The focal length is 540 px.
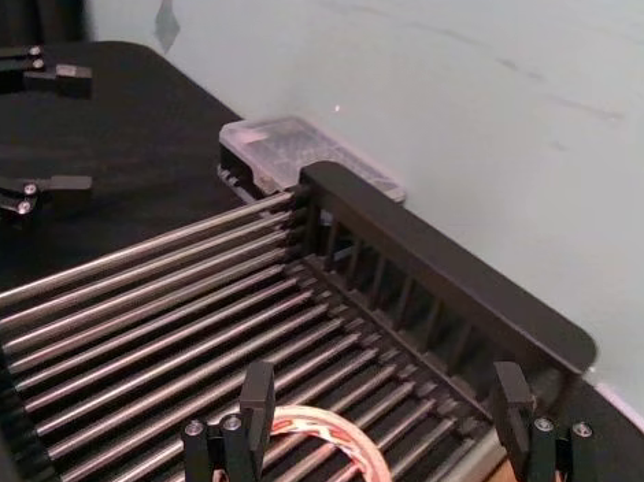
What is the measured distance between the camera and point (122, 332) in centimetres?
33.4

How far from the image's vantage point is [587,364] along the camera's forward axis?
9.87 inches

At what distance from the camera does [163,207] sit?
0.46 metres

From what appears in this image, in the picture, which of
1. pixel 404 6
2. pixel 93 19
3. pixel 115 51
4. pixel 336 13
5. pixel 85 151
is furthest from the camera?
pixel 93 19

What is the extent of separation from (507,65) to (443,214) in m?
0.13

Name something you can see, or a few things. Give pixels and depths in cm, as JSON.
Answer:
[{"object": "white tape", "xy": [319, 440], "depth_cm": 29.8}]

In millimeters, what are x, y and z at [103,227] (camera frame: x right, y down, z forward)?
(-168, -11, 431)

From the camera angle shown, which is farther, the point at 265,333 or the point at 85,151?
the point at 85,151

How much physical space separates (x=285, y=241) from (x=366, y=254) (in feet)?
0.20

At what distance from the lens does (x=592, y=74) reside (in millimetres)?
291

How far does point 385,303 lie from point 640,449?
17.9cm

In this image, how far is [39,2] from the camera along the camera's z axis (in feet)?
2.73

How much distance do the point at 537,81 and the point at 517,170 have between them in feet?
0.20

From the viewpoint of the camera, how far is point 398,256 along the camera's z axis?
12.49 inches

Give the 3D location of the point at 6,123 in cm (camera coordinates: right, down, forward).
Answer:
(-30.6, -11.5, 54.3)

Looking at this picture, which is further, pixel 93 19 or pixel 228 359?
pixel 93 19

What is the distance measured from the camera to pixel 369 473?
272 millimetres

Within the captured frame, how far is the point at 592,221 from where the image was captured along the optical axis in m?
0.32
